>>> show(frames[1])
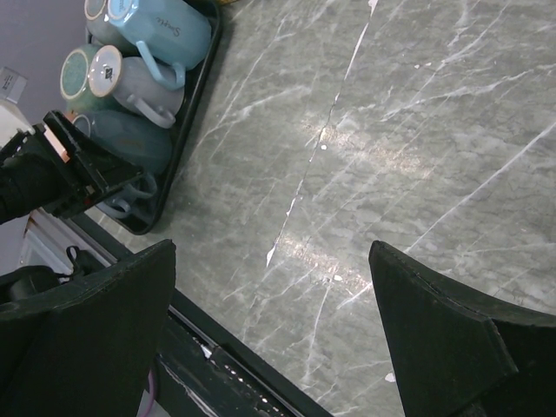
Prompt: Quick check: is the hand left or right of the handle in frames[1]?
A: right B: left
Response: A: right

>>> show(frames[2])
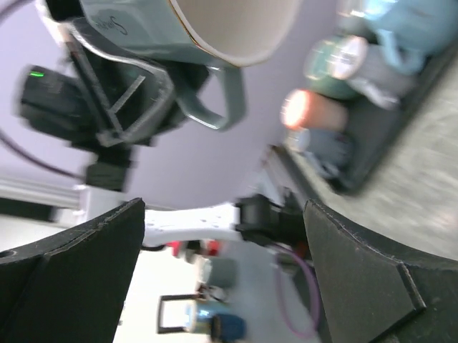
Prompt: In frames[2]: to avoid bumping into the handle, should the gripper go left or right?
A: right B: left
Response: B: left

